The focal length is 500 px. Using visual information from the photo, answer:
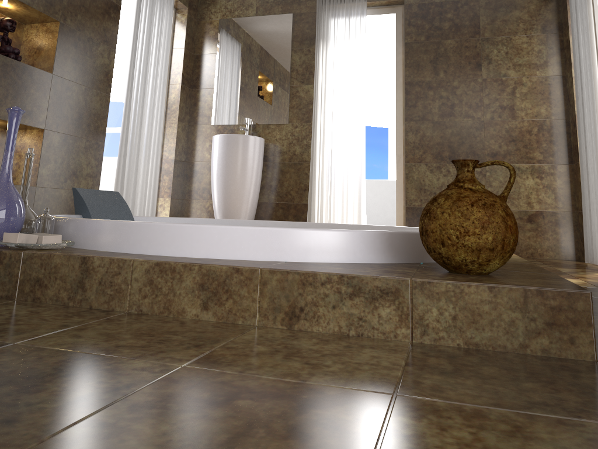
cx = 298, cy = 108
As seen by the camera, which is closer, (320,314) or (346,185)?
(320,314)

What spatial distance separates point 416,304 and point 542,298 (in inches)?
9.4

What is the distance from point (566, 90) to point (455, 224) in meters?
3.40

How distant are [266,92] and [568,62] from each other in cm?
255

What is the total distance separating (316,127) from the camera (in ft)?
14.7

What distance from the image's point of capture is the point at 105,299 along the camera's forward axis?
123 centimetres

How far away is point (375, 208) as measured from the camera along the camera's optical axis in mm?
6761

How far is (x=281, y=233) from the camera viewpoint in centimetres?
133

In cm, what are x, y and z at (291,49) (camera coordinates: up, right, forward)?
(56, -7, 477)

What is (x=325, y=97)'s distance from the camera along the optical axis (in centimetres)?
453

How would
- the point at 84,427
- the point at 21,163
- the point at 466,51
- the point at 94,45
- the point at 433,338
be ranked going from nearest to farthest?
the point at 84,427
the point at 433,338
the point at 21,163
the point at 94,45
the point at 466,51

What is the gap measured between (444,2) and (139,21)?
261cm

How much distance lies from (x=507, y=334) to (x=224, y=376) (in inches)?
22.1

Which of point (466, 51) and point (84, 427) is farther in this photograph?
point (466, 51)

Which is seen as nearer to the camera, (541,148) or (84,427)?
(84,427)

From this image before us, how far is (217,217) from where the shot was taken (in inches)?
167

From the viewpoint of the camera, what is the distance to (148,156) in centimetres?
415

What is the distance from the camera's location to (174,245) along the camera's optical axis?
135 cm

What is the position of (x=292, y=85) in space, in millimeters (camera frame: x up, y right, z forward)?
(210, -62, 4690)

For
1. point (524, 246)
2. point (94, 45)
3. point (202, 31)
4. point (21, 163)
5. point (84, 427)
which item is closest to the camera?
point (84, 427)

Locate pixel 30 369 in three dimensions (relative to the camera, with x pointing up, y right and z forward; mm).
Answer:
(-391, -401, 755)

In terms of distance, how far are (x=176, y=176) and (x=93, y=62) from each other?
1461mm

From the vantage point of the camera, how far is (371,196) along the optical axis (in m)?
6.81
